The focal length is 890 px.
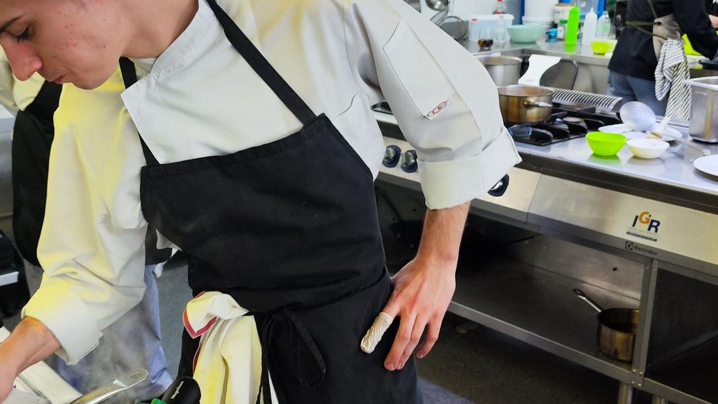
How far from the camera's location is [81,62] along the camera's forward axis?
101cm

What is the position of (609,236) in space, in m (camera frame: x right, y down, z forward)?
(0.74, 0.10, 2.74)

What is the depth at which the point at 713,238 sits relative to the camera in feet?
8.26

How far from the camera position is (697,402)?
8.65ft

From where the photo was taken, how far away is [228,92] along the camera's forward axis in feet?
3.89

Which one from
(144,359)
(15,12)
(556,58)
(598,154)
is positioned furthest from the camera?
(556,58)

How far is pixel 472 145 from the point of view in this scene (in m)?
1.30

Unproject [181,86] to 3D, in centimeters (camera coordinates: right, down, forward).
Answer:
(-24, -15, 117)

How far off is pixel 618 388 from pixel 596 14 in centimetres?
331

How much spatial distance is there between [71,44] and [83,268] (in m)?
0.35

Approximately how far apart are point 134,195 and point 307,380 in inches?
14.5

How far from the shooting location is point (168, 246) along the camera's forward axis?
145 cm

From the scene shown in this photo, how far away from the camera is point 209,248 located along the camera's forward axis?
1246 millimetres

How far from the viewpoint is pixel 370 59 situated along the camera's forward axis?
1259 mm

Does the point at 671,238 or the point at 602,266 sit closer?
the point at 671,238

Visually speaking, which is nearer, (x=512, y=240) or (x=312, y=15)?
(x=312, y=15)

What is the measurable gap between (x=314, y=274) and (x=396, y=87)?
29 centimetres

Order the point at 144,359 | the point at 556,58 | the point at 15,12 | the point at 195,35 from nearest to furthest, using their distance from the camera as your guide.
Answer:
the point at 15,12
the point at 195,35
the point at 144,359
the point at 556,58

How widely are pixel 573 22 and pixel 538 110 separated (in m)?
2.37

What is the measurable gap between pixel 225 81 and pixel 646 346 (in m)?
1.95

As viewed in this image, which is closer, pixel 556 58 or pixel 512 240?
pixel 512 240

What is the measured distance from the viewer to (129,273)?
124cm

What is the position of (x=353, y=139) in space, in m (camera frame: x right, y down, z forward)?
(-0.01, -0.09, 1.26)
